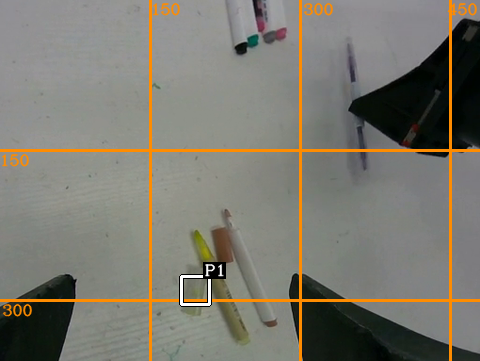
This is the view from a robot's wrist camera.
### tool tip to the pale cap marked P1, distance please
16.1 centimeters

